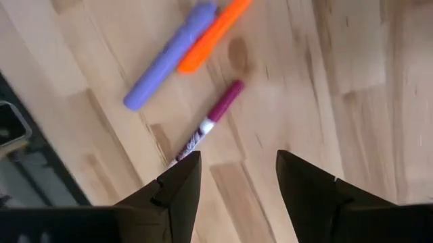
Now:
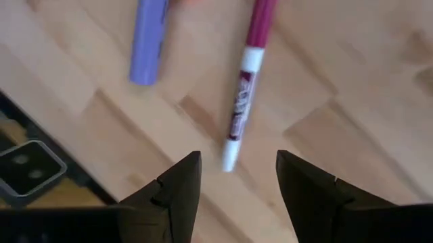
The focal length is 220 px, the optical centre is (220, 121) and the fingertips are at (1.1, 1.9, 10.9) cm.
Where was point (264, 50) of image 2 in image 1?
[215, 123]
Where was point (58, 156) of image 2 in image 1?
[25, 120]
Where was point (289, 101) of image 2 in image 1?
[219, 153]
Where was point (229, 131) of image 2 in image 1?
[177, 155]
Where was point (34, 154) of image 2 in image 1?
[5, 115]
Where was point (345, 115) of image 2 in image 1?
[246, 171]
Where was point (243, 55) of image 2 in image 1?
[203, 120]
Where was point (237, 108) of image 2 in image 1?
[189, 146]
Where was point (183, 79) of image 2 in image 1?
[159, 114]
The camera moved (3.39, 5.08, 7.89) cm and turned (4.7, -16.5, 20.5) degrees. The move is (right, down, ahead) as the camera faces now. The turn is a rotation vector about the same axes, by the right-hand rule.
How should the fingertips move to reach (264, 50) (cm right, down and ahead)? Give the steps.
Same point in image 1: (215, 123)
Lens distortion: small
Without the rotation = (215, 123) rotated by (-4.7, 16.5, -20.5) degrees = (283, 131)
Disparity in y = 131 - 50 = 81 px
Pixels from centre = 131 - 121 = 10 px
Depth = (focal length * move down - pixels from centre * move ahead) / disparity = (220 * 5.08 - 10 * 7.89) / 81 = (1117.6 - 78.9) / 81 = 1038.7 / 81 = 12.8 cm
Right of the camera = (x - centre x) * depth / focal length = (264 - 220) * 12.8 / 220 = 2.6 cm
Down from the camera = (y - centre y) * depth / focal length = (50 - 121) * 12.8 / 220 = -4.1 cm
Offset = (right, down, depth) - fingertips = (2.6, -4.1, 12.8) - (1.1, 1.9, 10.9) = (1.5, -6.0, 1.9) cm
Between the fingers? no
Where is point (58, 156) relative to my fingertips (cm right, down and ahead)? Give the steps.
Same point in image 1: (25, 120)
Lens distortion: small
Without the rotation = (25, 120) rotated by (-4.7, 16.5, -20.5) degrees = (127, 184)
Disparity in x = 127 - 58 = 69 px
Pixels from centre = 127 - 220 = -93 px
Depth = (focal length * move right - pixels from centre * move ahead) / disparity = (220 * 3.39 - (-93) * 7.89) / 69 = (745.8 - (-733.77)) / 69 = 1479.57 / 69 = 21.4 cm
Right of the camera: about -16.0 cm
Down from the camera: about 3.4 cm
Offset = (right, down, depth) - fingertips = (-16.0, 3.4, 21.4) - (1.1, 1.9, 10.9) = (-17.1, 1.5, 10.5) cm
Between the fingers? no
